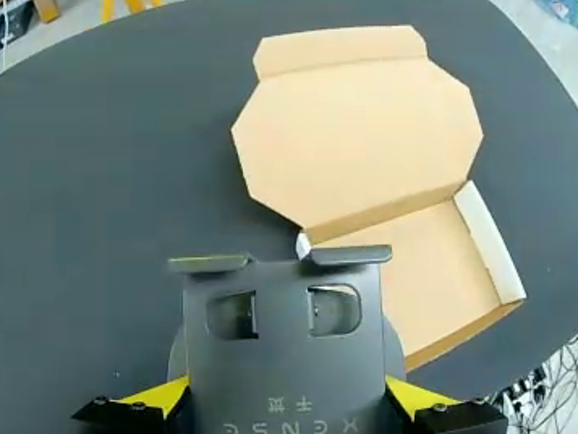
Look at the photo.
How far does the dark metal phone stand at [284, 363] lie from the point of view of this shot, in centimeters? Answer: 9 cm
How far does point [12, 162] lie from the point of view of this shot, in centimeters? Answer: 35 cm
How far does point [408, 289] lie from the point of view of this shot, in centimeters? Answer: 32 cm
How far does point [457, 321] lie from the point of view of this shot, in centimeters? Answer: 31 cm
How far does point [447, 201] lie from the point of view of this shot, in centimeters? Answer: 36 cm
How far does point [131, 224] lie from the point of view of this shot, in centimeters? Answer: 33 cm
